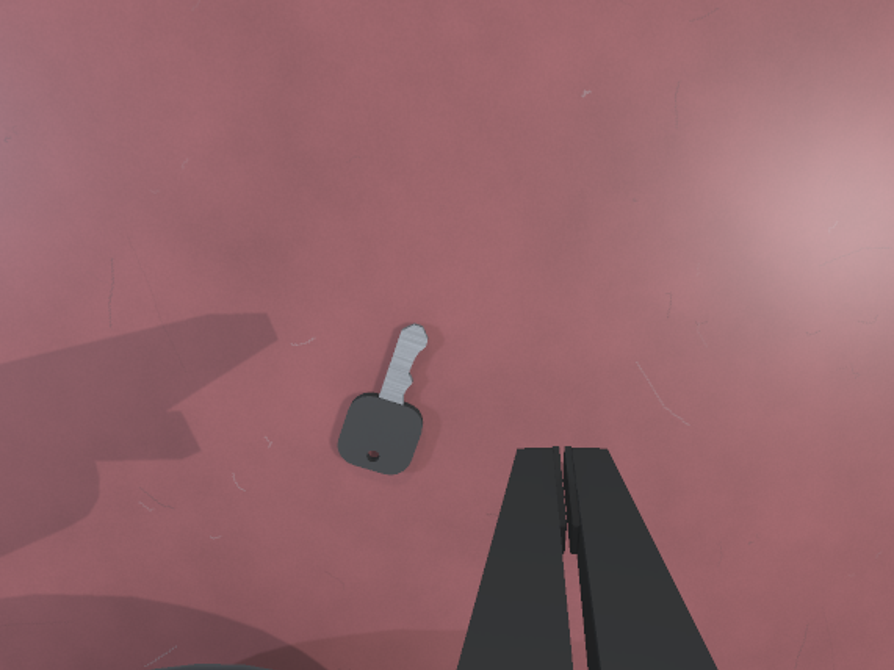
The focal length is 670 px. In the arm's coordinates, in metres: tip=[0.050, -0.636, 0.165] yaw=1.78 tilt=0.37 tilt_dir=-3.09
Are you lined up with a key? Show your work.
Key: at (385, 415)
Where the gripper would land: (517, 330)
Gap right in the image ≈ -0.041 m
Gap up in the image ≈ -0.026 m
Image right, in the arm's axes = (cos(yaw), sin(yaw)) = (cos(1.78), sin(1.78)) = (-0.208, 0.978)
Image up, in the arm's axes = (-sin(yaw), cos(yaw)) = (-0.978, -0.208)
Move = gap right × image right + gap up × image up = -0.041 × (-0.208, 0.978) + (-0.026) × (-0.978, -0.208) = (0.034, -0.035) m
New position = tip + move = (0.050, -0.636) + (0.034, -0.035) = (0.084, -0.671) m
Distance to move = √(0.034² + (-0.035)²) = 0.049 m
Lined up (within 0.02 m)? 0.049 ≥ 0.02, so no
